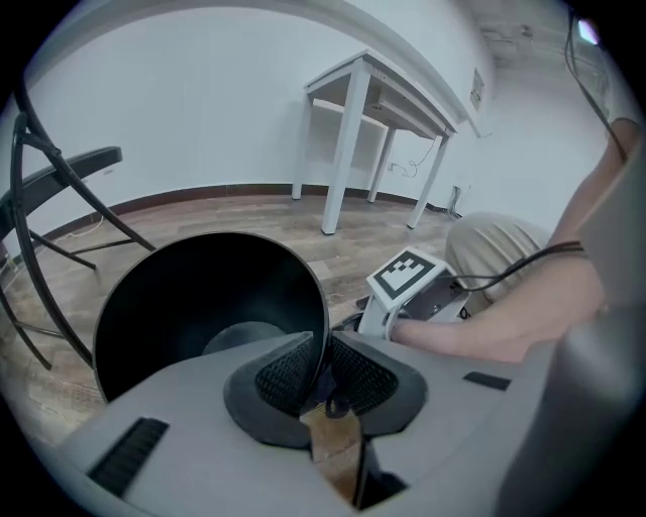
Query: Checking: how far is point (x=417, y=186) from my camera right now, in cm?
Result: 159.5 centimeters
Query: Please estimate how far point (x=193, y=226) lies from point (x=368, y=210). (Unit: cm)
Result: 115.2 centimeters
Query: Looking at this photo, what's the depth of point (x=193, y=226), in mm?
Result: 597 millimeters
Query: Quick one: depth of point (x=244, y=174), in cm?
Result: 90.1 centimeters
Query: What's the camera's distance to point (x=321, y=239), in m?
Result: 0.687 meters
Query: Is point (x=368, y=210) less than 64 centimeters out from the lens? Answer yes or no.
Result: no
